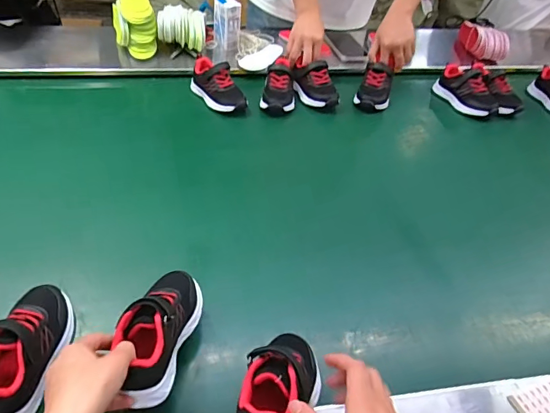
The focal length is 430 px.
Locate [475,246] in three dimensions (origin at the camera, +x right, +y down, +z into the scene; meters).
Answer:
(0.331, 0.066, 0.735)

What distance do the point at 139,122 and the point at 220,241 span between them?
1.155 feet

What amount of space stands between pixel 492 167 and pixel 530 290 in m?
0.302

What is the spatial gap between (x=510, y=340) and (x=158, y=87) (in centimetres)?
81.0

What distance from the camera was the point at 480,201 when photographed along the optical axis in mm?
827

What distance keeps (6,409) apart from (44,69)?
0.784 metres

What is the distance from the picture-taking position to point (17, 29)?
3.523 feet

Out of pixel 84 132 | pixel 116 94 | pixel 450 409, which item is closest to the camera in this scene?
pixel 450 409

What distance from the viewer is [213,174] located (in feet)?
2.554

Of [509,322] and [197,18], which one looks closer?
[509,322]

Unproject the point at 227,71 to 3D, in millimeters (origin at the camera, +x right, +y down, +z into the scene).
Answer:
(-104, -290, 907)

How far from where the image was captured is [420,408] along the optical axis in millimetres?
480

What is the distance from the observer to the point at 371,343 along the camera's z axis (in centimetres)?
55.5

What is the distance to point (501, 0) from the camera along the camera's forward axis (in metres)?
1.497

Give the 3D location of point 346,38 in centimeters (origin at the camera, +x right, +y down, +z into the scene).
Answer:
(19.4, -46.3, 119.6)

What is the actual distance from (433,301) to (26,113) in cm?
88.0

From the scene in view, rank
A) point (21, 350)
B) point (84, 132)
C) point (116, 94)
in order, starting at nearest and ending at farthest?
point (21, 350), point (84, 132), point (116, 94)

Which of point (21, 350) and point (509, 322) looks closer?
point (21, 350)

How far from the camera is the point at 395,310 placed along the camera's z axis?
602 mm

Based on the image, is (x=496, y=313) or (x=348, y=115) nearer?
(x=496, y=313)

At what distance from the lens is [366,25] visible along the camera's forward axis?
51.20 inches

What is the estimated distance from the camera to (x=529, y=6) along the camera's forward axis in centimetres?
142.5

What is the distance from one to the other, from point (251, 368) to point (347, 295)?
0.767 feet
